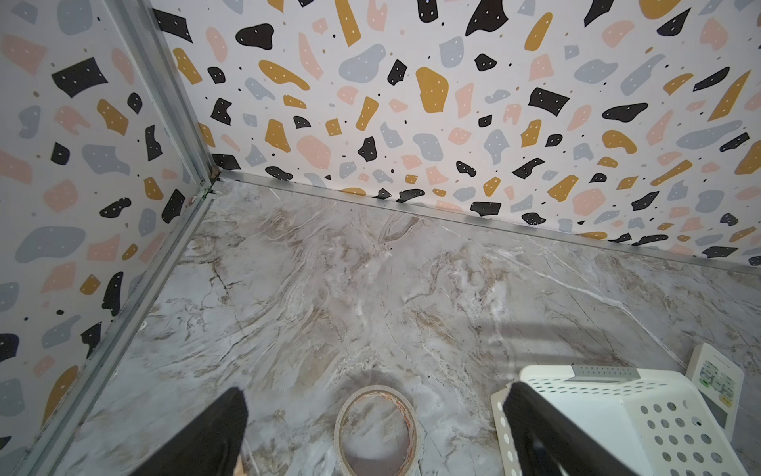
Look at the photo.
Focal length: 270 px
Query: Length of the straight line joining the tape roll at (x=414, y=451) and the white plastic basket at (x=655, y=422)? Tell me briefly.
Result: Around 0.296 m, point to point.
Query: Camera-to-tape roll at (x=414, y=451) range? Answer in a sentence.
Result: It's 0.275 m away.
